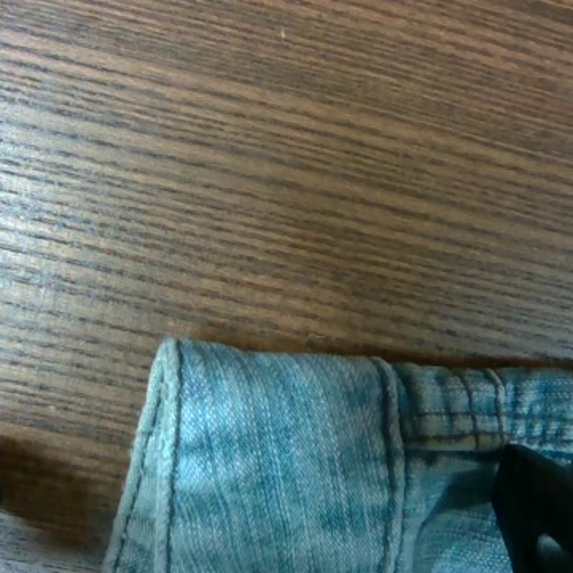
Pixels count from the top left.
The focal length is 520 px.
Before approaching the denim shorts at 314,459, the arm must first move 0.5 inches right and 0.1 inches up.
